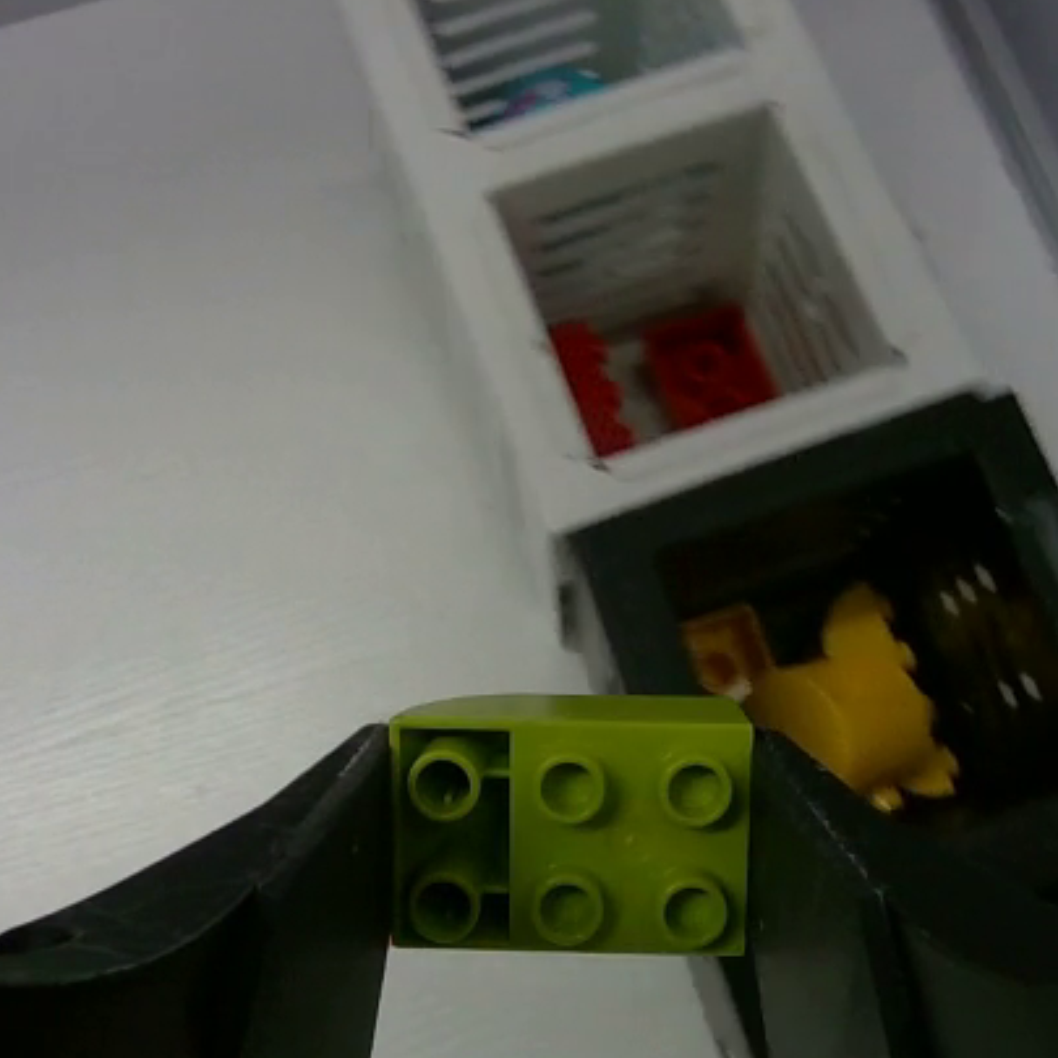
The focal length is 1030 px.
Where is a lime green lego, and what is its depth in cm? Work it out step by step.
Location: (562, 821)
Opposite edges: (396, 821), (749, 826)
Apparent size = √((749 - 396)² + (826 - 821)²) = 353 px
Real size ≈ 4.5 cm
Depth = focal length · real size / apparent size = 1030 · 4.5 / 353 = 13.1 cm
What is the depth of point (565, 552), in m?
0.226
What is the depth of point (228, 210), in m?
0.391
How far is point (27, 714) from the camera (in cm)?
34.6
